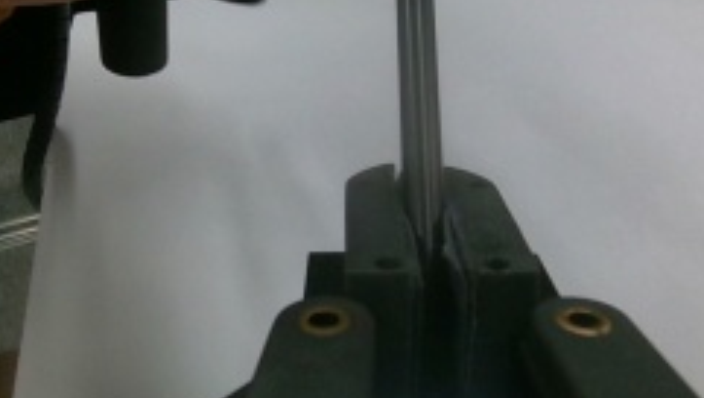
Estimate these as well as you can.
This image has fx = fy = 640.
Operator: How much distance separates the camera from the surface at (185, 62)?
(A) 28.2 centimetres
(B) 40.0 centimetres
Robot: B
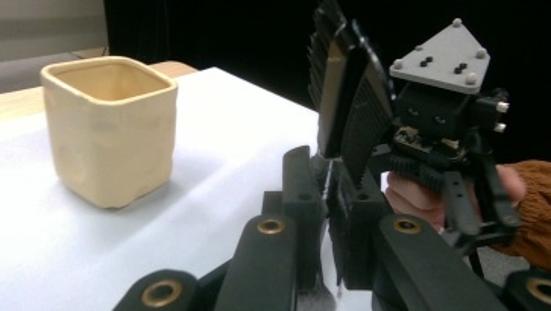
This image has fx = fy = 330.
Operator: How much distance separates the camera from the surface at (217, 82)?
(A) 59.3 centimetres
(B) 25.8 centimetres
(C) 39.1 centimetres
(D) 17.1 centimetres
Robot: A
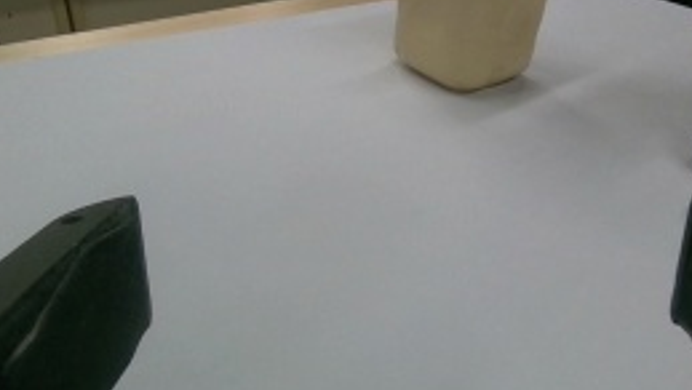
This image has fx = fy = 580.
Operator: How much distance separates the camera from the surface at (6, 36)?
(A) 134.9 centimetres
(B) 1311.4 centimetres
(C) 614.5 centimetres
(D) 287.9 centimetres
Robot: A
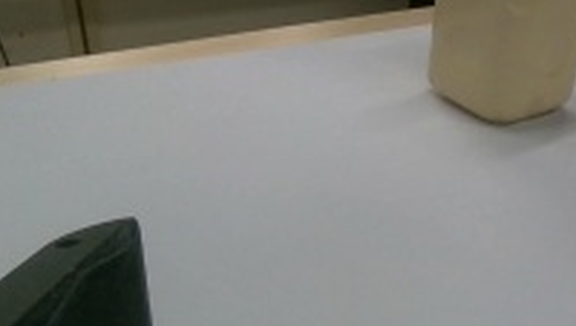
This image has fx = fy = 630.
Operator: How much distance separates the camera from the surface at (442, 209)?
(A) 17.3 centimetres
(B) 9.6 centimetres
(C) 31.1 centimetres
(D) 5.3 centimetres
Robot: C
